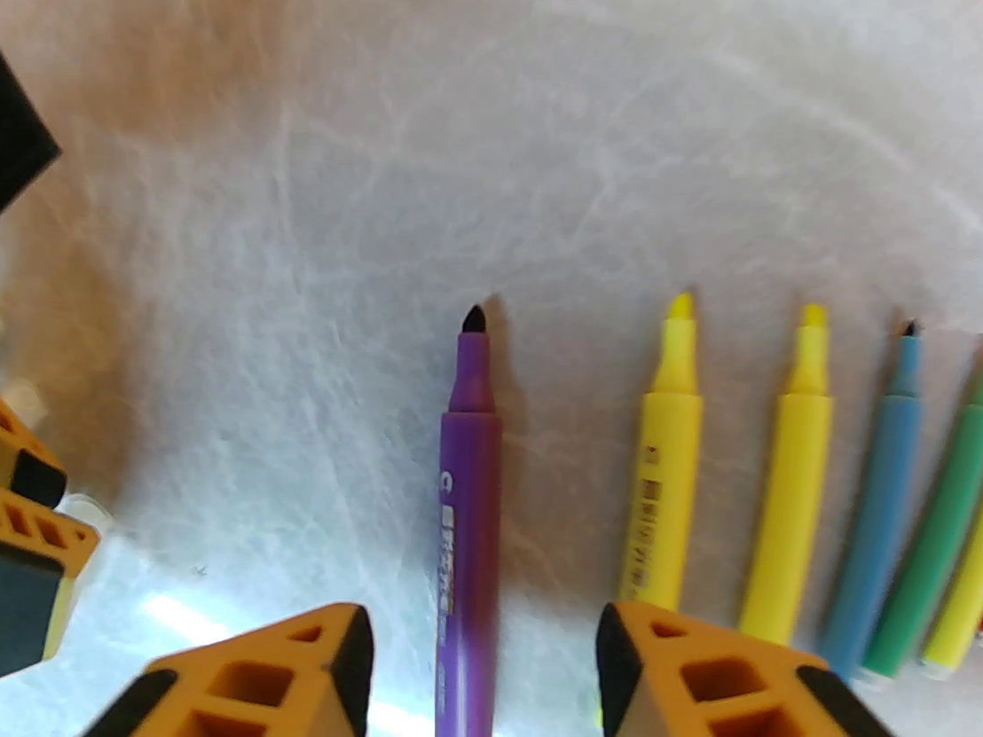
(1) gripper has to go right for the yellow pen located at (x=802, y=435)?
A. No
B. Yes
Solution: B. Yes
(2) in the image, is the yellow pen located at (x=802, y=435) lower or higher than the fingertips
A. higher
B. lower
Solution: A. higher
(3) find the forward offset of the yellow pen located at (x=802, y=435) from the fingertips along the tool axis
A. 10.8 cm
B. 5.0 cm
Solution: B. 5.0 cm
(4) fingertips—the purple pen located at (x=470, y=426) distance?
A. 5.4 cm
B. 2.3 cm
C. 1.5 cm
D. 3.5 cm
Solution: A. 5.4 cm
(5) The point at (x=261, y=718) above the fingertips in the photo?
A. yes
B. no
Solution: B. no
